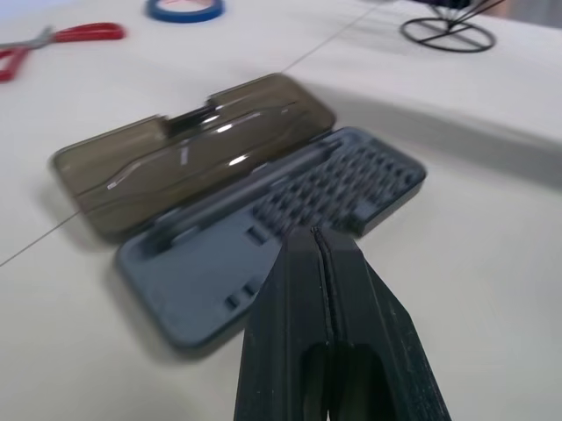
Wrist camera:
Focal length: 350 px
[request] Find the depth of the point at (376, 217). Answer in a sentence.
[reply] The point at (376, 217) has a depth from the camera of 8.9 inches.
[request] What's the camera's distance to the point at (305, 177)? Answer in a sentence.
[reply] The range from the camera to the point at (305, 177) is 9.6 inches.
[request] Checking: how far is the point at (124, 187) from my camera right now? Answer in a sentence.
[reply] Along the camera's viewing axis, the point at (124, 187) is 9.4 inches out.
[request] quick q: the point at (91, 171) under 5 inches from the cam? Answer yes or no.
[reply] no
